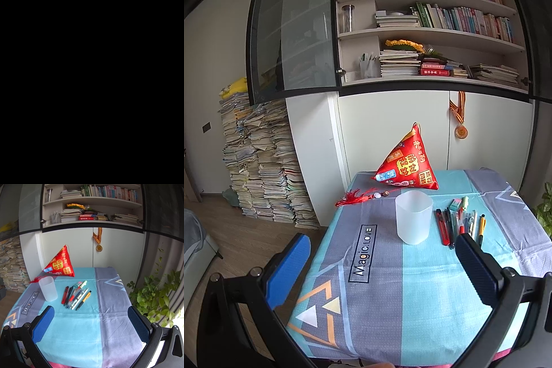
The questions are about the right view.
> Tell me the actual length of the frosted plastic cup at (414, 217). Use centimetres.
11.8
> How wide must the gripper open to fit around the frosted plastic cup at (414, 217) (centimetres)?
7.2
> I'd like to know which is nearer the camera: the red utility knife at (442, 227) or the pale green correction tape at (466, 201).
red utility knife
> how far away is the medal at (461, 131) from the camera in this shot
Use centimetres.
73.8
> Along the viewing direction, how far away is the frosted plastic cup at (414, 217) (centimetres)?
32.1
